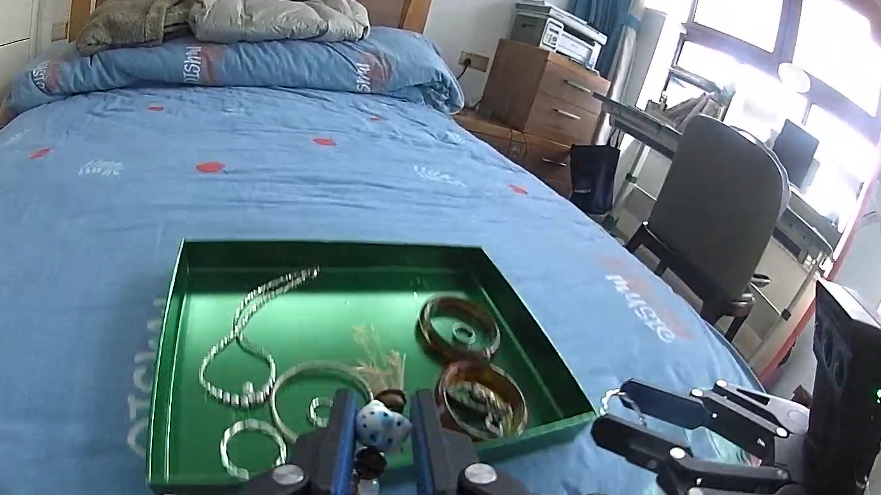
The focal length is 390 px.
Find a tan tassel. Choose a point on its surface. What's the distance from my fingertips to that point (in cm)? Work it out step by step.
Where the fingertips would meet: at (384, 398), depth ≈ 13.1 cm
Tan tassel: at (381, 370), depth ≈ 28.7 cm
Forward = object depth - fingertip depth = 28.7 - 13.1 = 15.6 cm
Right of the fingertips ≈ -0.2 cm
Down from the fingertips ≈ 2.0 cm
Distance = √(forward² + right² + down²) = √(15.6² + (-0.2)² + 2.0²) = 15.7 cm
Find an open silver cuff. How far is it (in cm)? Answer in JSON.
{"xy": [253, 447], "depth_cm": 21.6}
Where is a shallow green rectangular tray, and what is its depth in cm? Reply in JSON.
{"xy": [167, 351], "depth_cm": 23.2}
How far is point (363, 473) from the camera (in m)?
0.116
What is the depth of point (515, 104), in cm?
163.8
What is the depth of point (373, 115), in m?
0.955
